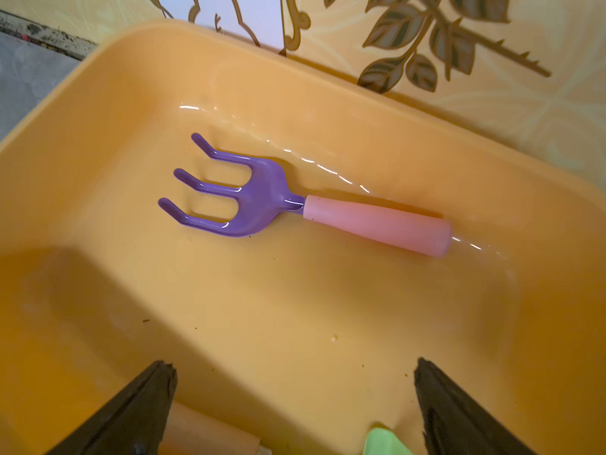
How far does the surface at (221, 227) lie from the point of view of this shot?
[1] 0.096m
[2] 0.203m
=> 2
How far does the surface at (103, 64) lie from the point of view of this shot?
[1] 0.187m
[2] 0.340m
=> 1
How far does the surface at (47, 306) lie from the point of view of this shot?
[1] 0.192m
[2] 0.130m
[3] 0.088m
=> 1
